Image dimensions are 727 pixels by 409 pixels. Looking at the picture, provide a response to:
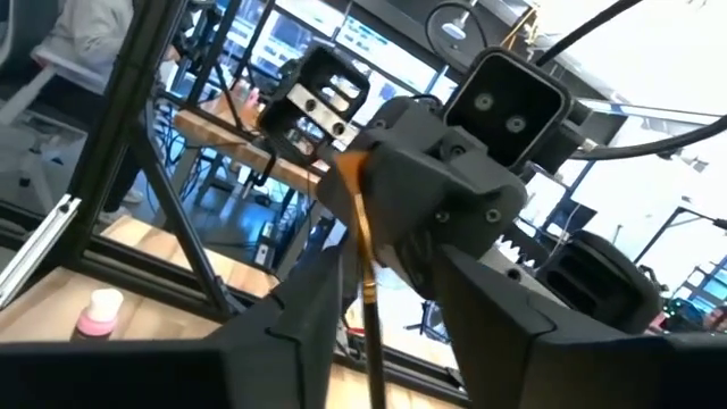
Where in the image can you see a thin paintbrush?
(364, 245)

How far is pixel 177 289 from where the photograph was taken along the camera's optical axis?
0.555 meters

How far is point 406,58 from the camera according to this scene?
361.5 cm

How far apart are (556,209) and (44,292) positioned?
4.341 meters

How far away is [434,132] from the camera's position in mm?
147

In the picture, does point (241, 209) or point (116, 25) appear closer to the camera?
point (116, 25)

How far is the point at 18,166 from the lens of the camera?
159.7 centimetres

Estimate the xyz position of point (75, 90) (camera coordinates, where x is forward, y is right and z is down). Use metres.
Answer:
(1.518, -1.191, -0.459)

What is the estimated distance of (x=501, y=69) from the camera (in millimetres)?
167

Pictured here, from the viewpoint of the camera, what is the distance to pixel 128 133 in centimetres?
45.2

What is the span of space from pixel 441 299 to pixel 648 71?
4047 millimetres

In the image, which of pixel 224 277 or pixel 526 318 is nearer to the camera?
pixel 526 318

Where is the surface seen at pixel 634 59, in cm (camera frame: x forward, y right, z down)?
(310.0, 232.5, -119.9)

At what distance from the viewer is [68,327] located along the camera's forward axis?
1.394ft

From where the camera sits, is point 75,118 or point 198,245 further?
point 75,118

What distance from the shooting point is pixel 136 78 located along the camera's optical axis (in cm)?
43.2

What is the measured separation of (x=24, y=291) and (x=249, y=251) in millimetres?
1833

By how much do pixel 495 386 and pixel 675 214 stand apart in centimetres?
452.9
